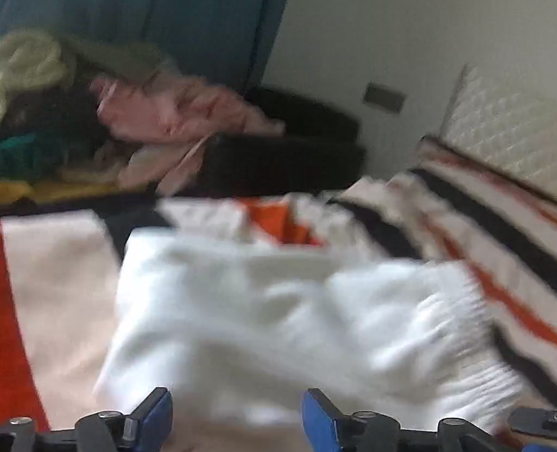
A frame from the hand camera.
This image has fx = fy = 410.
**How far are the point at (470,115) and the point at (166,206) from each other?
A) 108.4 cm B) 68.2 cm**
A

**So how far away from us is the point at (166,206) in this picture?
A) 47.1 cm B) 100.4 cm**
A

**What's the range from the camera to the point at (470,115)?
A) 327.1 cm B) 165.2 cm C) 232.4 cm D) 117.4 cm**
D

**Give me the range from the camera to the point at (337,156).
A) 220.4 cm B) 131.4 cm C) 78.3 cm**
B

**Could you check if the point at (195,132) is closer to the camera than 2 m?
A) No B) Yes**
B

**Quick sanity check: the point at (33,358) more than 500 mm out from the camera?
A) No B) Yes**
A

